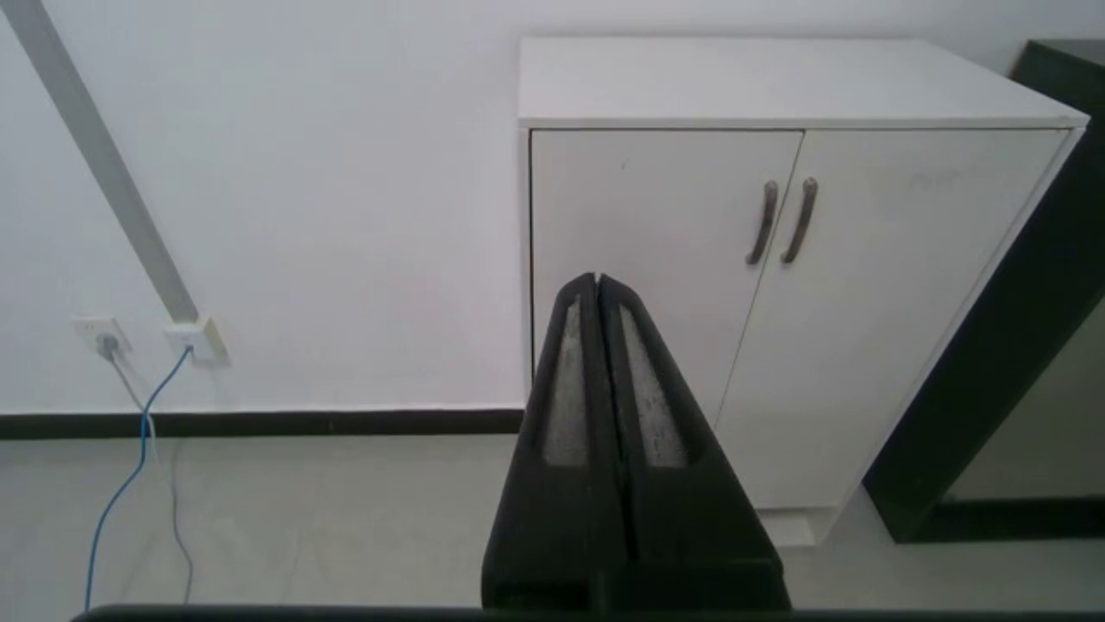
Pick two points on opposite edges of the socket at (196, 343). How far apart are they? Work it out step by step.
Real size ≈ 8.3 cm
Edge pixels: (174, 349), (219, 337)
Size in the image = √((219 − 174)² + (349 − 337)²) = 47 px
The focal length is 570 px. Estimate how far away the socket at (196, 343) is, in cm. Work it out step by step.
Depth = focal length × real size / size in the image = 570 × 8.3 / 47 = 100.7 cm
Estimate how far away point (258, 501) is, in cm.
107.4
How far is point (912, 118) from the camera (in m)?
0.503
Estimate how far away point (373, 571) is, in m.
0.988
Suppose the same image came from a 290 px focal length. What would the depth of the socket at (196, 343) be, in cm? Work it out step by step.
Depth = focal length × real size / size in the image = 290 × 8.3 / 47 = 51.2 cm
